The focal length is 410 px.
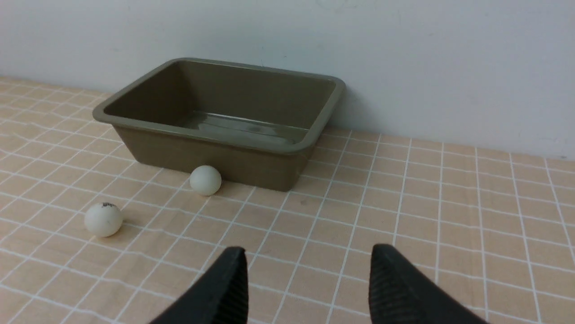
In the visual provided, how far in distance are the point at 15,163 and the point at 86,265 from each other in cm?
27.2

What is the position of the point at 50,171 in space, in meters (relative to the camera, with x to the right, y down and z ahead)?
(-0.352, 0.003, 0.587)

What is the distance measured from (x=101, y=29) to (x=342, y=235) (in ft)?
1.874

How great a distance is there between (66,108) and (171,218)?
0.405m

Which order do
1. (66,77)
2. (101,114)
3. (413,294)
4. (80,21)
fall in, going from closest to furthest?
1. (413,294)
2. (101,114)
3. (80,21)
4. (66,77)

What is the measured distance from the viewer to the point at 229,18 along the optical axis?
64.4cm

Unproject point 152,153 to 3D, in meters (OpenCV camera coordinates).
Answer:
(-0.199, -0.022, 0.568)

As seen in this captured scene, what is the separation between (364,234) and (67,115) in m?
0.574

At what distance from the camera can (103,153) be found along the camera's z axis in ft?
2.051

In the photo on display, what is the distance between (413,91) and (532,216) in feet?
0.792

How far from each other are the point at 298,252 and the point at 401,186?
187 mm

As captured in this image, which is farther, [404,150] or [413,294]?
[404,150]

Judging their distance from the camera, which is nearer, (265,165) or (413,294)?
(413,294)

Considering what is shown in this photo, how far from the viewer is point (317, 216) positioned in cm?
50.9

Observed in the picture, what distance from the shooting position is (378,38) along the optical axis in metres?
0.594

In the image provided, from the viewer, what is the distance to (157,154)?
0.565 m

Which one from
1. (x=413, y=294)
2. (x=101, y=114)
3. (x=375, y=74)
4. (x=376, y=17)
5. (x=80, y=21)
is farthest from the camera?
(x=80, y=21)

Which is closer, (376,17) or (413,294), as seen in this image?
(413,294)

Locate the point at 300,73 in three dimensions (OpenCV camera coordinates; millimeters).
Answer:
(6, -151, 644)

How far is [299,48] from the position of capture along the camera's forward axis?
63.9 centimetres

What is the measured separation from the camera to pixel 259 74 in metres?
0.656

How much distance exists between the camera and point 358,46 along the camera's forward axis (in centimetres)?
61.0

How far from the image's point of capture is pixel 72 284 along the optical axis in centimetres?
42.2
